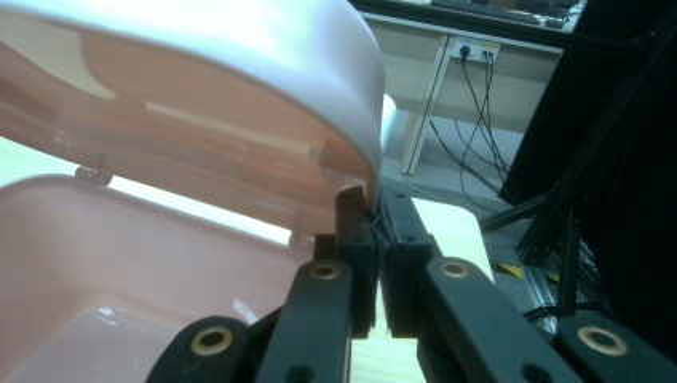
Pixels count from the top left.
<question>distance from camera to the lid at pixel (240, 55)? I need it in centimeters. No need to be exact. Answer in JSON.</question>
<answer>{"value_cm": 7}</answer>
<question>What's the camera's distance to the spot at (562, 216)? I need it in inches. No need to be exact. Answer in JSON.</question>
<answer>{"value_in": 45}</answer>
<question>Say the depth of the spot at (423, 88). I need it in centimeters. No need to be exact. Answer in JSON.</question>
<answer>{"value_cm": 148}</answer>
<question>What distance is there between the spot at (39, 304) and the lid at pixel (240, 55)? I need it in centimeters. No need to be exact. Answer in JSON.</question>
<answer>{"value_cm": 29}</answer>
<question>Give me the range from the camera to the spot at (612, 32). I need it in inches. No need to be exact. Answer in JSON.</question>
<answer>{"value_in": 37}</answer>
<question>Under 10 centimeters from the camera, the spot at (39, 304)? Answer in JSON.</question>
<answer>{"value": false}</answer>
